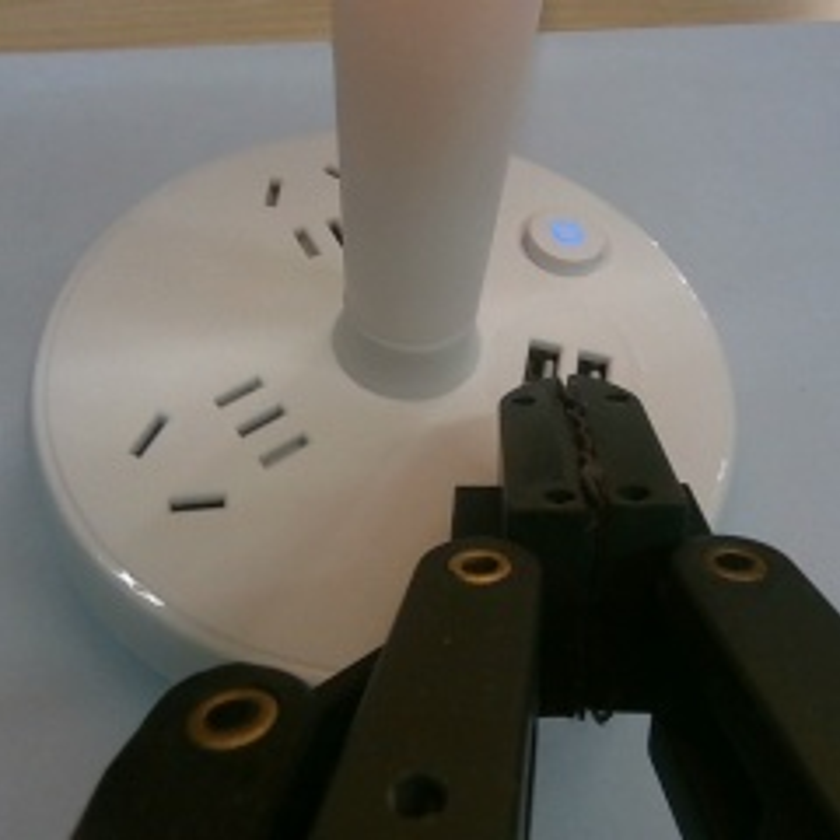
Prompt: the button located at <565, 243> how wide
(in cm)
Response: Roughly 1.6 cm.

